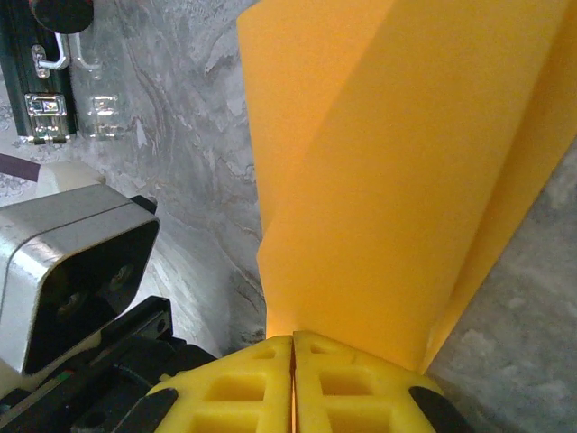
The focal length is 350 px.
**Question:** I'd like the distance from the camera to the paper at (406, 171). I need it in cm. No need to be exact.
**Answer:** 6cm

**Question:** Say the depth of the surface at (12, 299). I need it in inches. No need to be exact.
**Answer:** 3in

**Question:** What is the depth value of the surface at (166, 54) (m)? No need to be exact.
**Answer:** 0.16m

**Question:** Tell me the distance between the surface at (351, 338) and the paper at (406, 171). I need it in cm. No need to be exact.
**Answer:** 4cm

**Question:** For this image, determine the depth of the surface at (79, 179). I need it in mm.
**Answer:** 119mm

